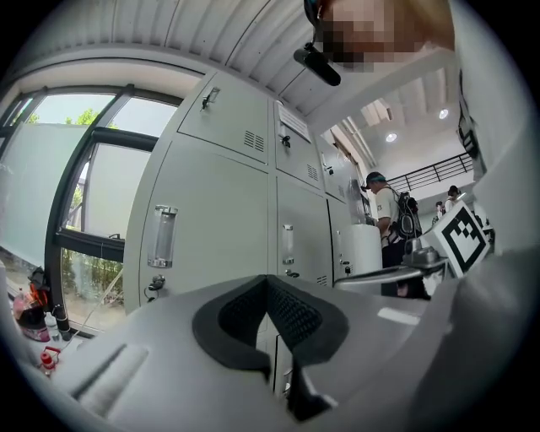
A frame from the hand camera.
**Question:** What's the distance between the locker doors at x=220, y=211 and pixel x=362, y=123?
(A) 288.5 cm
(B) 62.3 cm
(C) 134.1 cm
(D) 620.6 cm
**Answer:** D

**Question:** quick q: the locker doors at x=220, y=211 under 60 cm from the cam?
(A) Yes
(B) No
**Answer:** A

**Question:** Pixel x=288, y=317 vs pixel x=346, y=161: is the first one nearer the camera?
(A) Yes
(B) No
**Answer:** A

